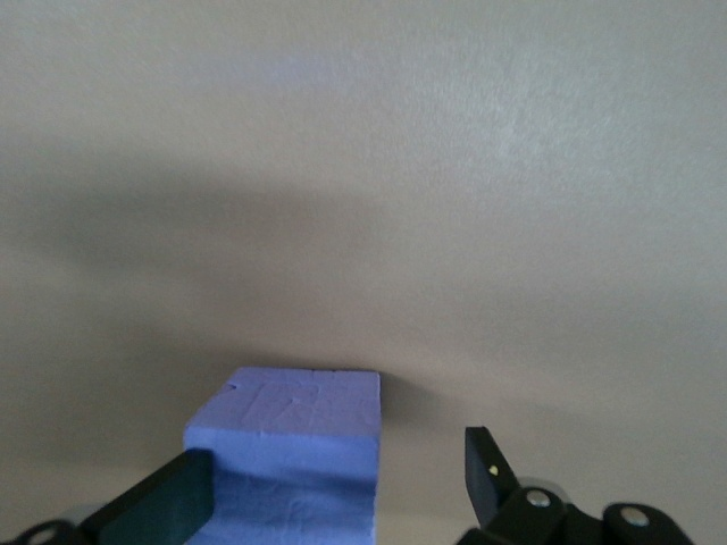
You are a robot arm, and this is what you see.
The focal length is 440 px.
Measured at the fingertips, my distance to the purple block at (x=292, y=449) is 3 centimeters.
